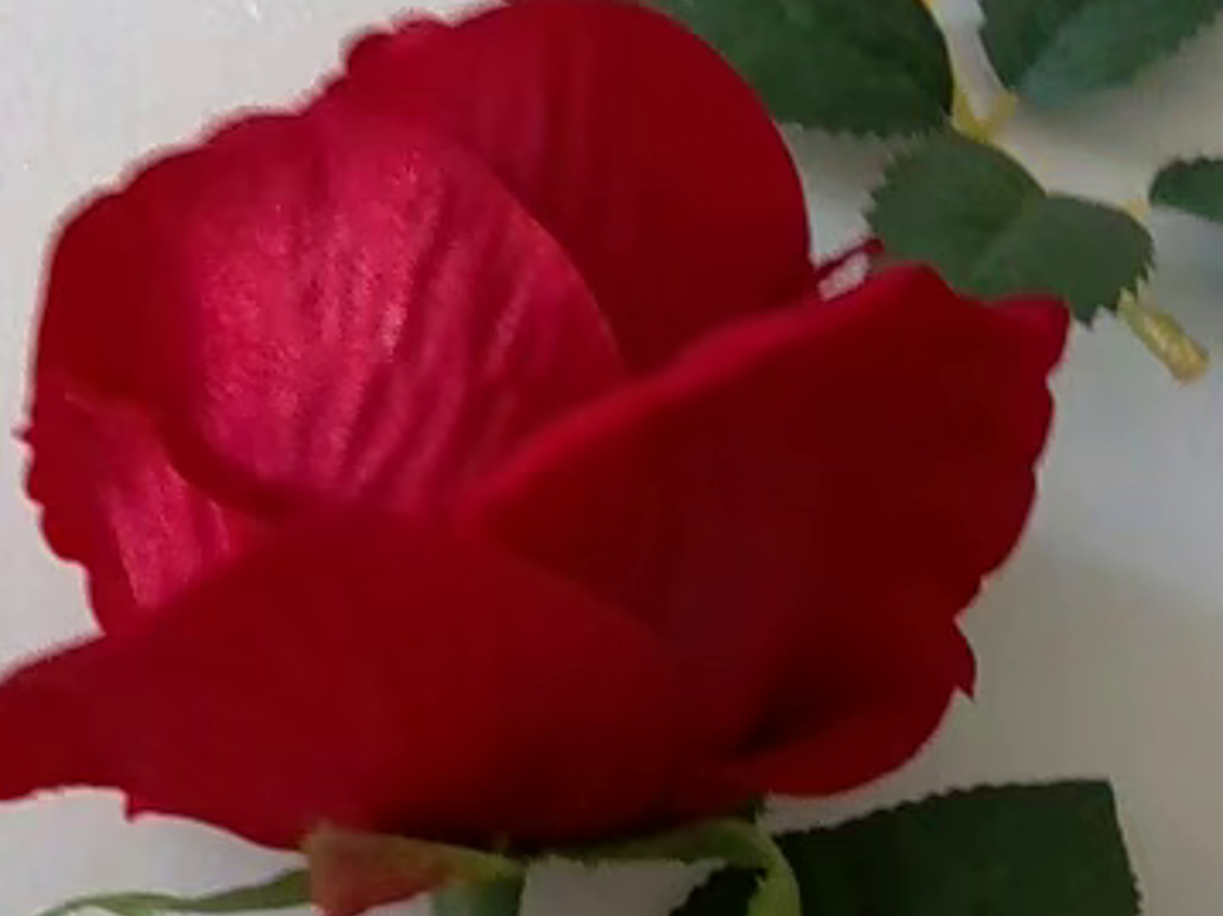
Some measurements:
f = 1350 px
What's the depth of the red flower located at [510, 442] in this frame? ~88 mm
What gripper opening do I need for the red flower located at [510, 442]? ~78 mm
